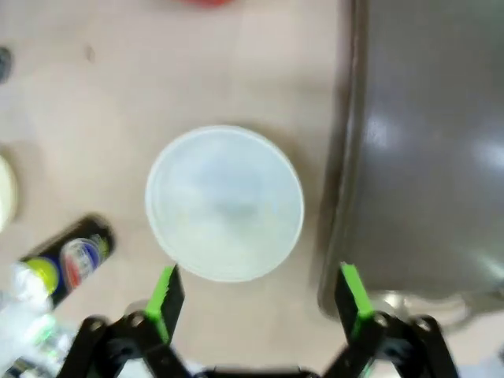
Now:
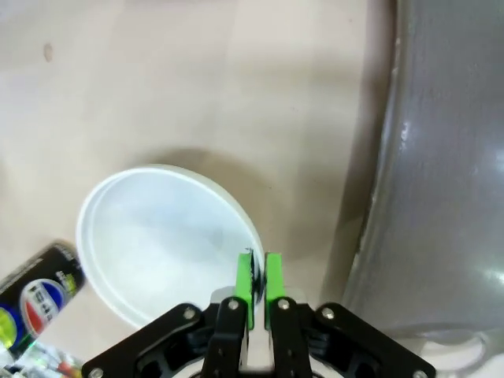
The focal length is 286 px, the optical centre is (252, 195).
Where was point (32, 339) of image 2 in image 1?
[67, 292]
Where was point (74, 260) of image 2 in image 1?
[107, 228]
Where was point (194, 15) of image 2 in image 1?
[211, 29]
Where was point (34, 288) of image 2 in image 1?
[76, 245]
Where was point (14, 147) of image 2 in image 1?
[54, 134]
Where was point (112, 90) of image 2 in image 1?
[147, 85]
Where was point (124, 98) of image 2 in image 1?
[157, 90]
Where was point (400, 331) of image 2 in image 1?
[386, 281]
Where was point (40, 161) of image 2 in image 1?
[80, 143]
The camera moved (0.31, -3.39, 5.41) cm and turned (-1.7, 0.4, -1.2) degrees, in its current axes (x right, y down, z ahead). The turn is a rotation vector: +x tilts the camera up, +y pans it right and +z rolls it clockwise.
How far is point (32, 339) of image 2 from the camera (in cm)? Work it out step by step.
Same point in image 1: (67, 292)
Lens distortion: too large to triangulate
Depth by eye ≈ 14.3 cm
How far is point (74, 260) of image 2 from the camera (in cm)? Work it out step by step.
Same point in image 1: (107, 228)
Lens distortion: too large to triangulate
Depth by eye ≈ 20.7 cm
